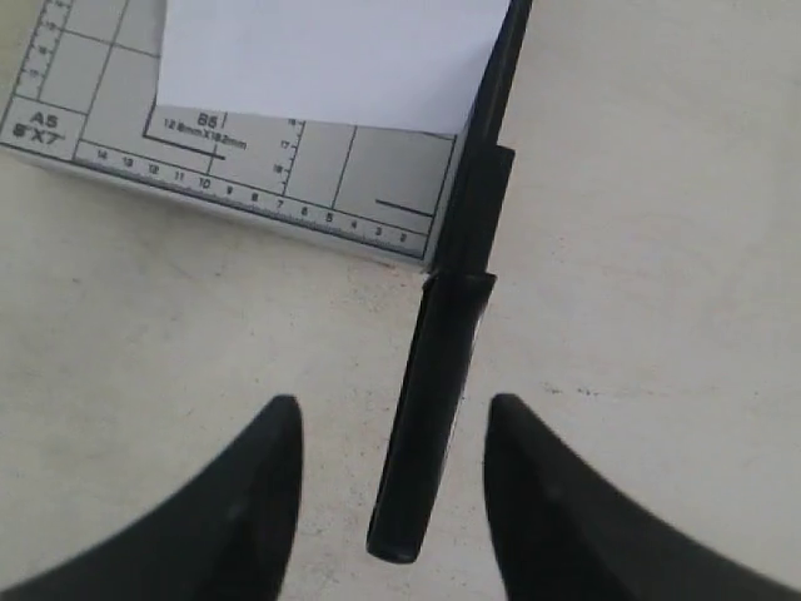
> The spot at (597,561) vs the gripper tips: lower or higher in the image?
Lower.
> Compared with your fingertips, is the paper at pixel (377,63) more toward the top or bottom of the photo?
Top.
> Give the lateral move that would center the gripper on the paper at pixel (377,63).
Left by 0.6 cm.
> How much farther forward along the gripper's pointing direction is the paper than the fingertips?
16.3 cm.
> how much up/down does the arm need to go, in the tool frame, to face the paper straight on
Up by 6.5 cm.
